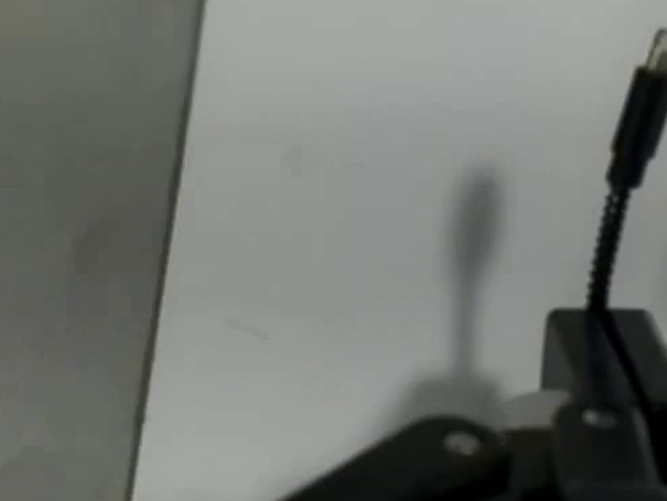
- The spot at pixel (383, 370) is how far from the spot at pixel (407, 14)? I need it in inches.
= 3.0
- The spot at pixel (465, 128) is how far from the spot at pixel (308, 173)? I need it in inches.
= 1.4
- The spot at pixel (454, 192) is how far from the spot at pixel (277, 223)? I need it in inches.
= 1.5
- So how far away from us is the spot at pixel (454, 192) in this picture? I need it in inches.
= 8.2
